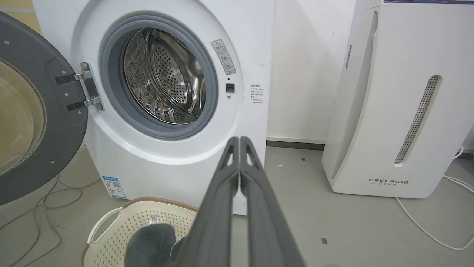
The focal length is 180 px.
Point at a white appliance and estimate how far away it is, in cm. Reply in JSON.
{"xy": [170, 58], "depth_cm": 80.9}
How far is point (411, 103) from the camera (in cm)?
51.5
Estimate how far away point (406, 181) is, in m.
0.65
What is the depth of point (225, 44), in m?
0.41
